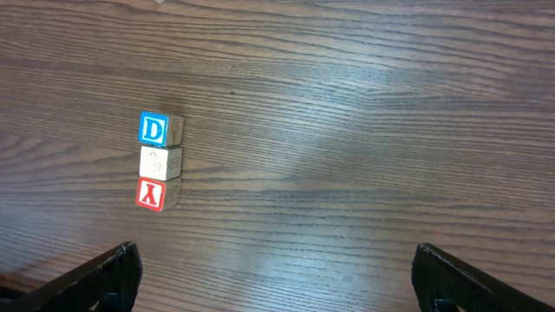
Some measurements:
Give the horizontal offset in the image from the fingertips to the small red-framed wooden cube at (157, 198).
Estimate: 11.7 centimetres to the left.

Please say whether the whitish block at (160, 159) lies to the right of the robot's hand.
nope

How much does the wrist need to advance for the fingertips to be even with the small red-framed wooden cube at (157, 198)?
About 16.2 centimetres, forward only.

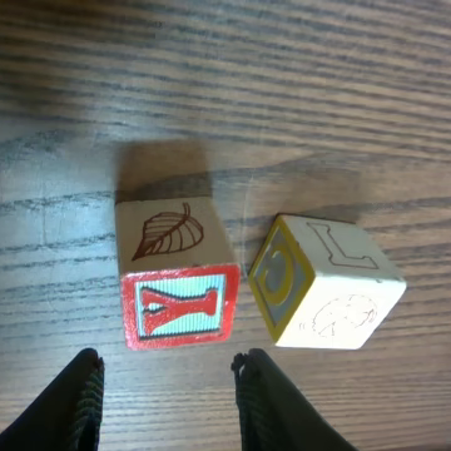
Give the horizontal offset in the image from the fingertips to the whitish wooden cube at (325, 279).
Estimate: 4.3 centimetres to the right.

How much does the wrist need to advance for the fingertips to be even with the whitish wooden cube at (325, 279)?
About 2.0 centimetres, forward only.

